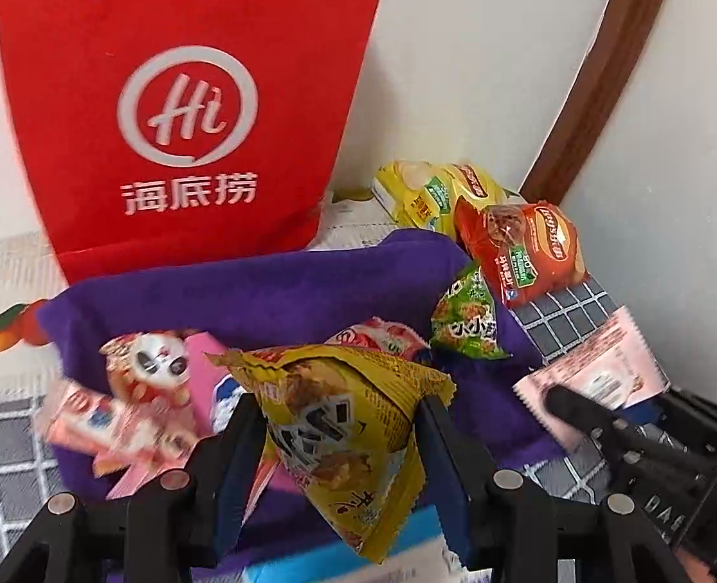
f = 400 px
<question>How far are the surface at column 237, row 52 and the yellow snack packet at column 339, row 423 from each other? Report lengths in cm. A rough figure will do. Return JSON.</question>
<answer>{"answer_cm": 20}</answer>
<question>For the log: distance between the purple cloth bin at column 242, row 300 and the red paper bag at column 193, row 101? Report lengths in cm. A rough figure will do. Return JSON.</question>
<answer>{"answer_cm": 15}</answer>
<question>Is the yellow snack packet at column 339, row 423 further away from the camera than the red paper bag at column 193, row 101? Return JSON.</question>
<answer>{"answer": false}</answer>
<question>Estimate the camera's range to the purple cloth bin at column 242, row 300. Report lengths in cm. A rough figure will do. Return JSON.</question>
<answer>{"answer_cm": 29}</answer>
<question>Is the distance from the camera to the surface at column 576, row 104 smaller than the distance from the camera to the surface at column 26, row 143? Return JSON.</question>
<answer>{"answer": false}</answer>
